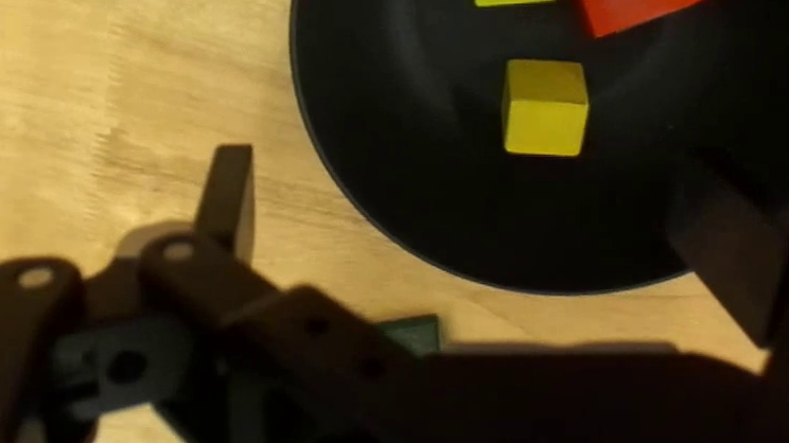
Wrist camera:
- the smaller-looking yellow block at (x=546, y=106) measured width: 2.9 centimeters
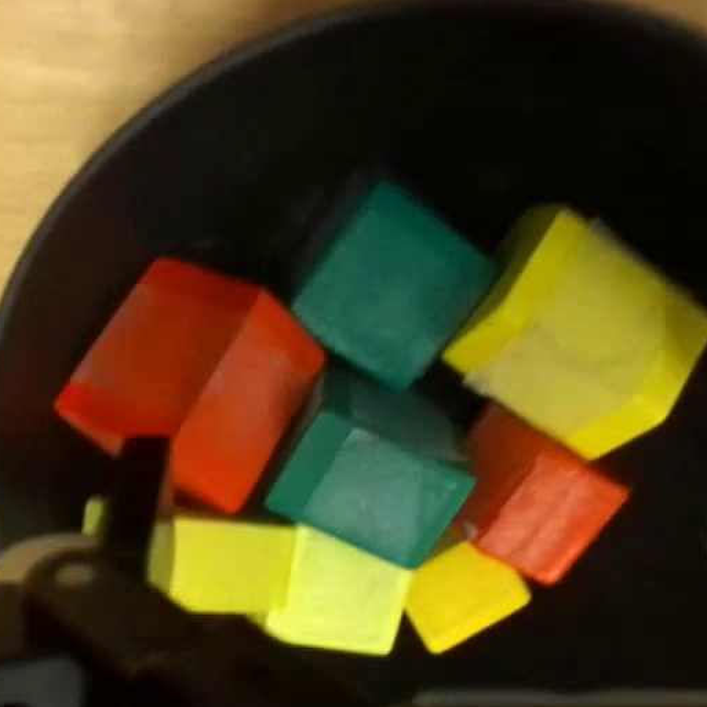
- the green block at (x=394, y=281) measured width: 3.3 centimeters
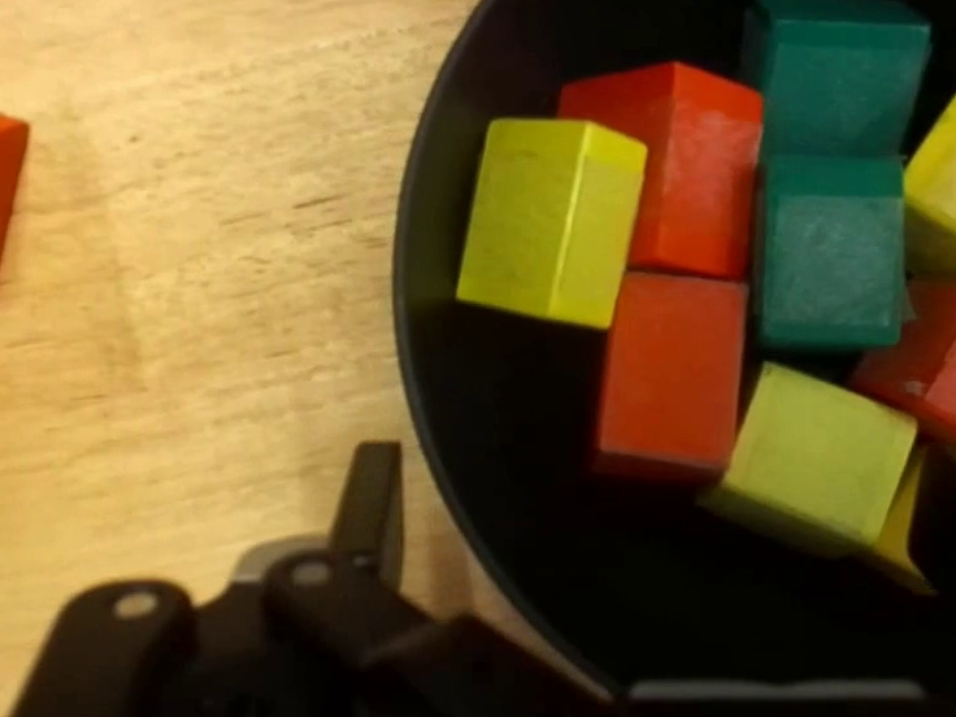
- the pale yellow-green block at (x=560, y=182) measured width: 3.2 centimeters
